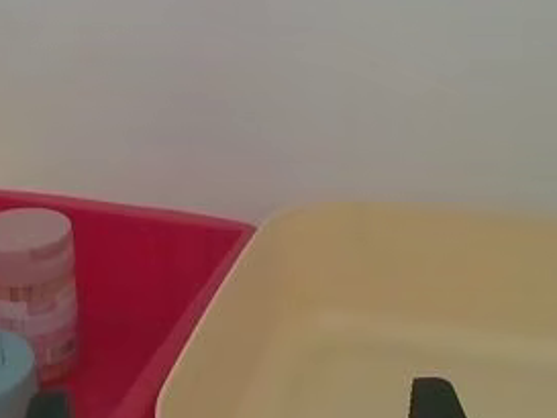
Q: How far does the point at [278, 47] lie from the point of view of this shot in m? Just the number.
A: 0.49
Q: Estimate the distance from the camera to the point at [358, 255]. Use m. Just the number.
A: 0.46
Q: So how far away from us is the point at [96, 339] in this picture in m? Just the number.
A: 0.45
